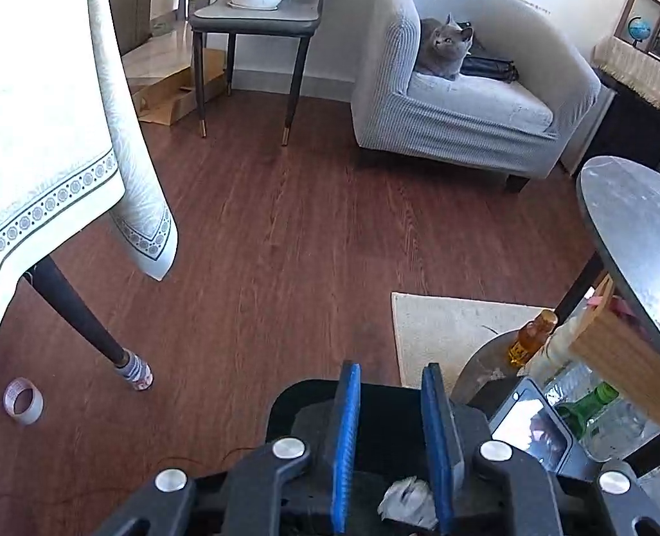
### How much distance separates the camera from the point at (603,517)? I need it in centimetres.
roughly 5 centimetres

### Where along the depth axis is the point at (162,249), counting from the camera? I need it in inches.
roughly 17 inches

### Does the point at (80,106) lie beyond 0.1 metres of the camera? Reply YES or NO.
YES

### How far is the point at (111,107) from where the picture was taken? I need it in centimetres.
roughly 30 centimetres

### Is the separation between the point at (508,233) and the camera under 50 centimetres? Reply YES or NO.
NO

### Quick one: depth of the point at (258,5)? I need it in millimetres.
roughly 1070 millimetres

